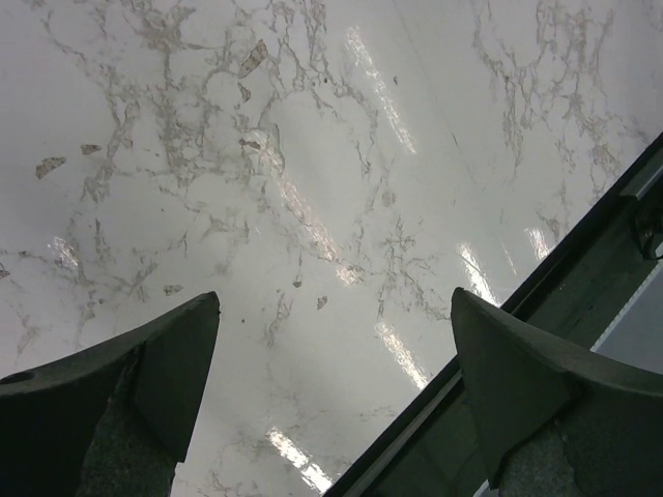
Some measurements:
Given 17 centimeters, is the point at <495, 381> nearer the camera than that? yep
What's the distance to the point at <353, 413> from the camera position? I'd estimate 33.4 centimeters.
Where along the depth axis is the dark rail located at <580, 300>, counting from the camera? Its depth is about 45.4 centimeters.
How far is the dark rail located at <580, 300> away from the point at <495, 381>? Just about 41.7 centimeters.
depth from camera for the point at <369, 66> The point at <369, 66> sits about 28.4 centimeters away.
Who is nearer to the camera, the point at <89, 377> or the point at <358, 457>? The point at <89, 377> is closest.
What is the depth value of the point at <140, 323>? It's 24.3 centimeters away.
